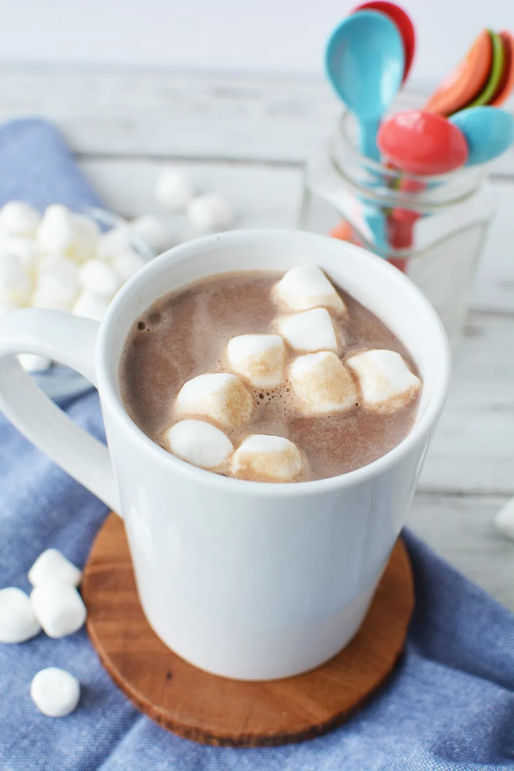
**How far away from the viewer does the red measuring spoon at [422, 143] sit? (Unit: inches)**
19.1 inches.

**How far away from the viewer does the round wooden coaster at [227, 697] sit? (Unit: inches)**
17.6 inches.

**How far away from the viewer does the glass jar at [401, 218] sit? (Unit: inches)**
21.1 inches.

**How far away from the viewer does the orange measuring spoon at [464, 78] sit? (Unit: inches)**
19.9 inches.

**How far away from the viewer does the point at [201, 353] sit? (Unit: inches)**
16.5 inches.

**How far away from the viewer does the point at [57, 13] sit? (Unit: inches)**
27.7 inches.

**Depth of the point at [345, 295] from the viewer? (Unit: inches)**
17.2 inches.

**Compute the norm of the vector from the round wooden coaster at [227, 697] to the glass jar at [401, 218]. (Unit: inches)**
8.0 inches.

